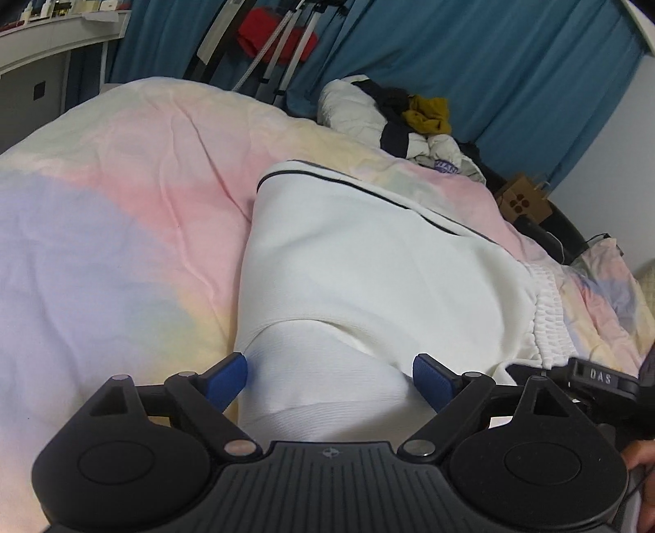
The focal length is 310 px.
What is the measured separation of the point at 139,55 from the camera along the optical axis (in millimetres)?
1095

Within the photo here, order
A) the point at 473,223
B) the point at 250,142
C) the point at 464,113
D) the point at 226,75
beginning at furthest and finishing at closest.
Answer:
1. the point at 464,113
2. the point at 226,75
3. the point at 473,223
4. the point at 250,142

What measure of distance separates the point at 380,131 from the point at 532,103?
3.988ft

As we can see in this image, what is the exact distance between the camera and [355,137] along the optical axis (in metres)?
1.039

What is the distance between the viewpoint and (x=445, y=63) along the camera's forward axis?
4.089 feet

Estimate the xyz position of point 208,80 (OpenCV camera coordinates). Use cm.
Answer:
(-46.8, -81.0, 93.7)

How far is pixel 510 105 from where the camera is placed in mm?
1382

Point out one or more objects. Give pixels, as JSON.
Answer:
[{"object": "bed", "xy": [123, 213]}]

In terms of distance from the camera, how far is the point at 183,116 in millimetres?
379

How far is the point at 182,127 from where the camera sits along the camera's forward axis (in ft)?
1.178

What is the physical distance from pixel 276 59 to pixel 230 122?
112.8cm

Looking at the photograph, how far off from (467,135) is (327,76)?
899 mm

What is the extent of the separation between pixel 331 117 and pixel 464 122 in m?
0.972

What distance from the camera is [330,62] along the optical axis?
1263mm

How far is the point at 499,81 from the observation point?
129.5cm

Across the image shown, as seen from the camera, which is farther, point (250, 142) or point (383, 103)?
point (383, 103)

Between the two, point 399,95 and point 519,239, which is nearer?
point 519,239

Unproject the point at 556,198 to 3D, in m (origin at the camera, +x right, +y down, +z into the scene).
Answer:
(1.707, -0.676, 1.787)
